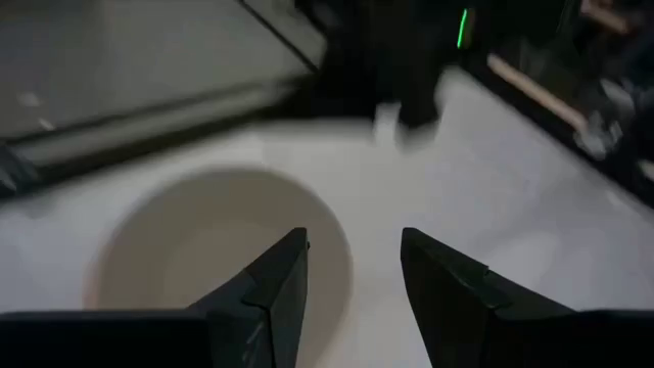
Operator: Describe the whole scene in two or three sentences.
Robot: Two black gripper fingers reach in from the bottom of a dim, blurry view of a pale surface. A round beige object lies on the left, partly behind the left finger. Dark bars and equipment cross the top, with a small bright green streak among them.
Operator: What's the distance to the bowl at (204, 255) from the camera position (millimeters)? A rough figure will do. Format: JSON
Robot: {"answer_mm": 268}
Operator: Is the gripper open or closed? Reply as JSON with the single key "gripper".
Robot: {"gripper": "open"}
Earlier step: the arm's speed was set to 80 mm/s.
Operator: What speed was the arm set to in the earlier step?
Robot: The arm's speed was set to 80 mm/s.
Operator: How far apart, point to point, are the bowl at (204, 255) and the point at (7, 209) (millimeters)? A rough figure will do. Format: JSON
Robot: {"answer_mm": 180}
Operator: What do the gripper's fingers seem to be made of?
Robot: They seem to be made of black plastic.
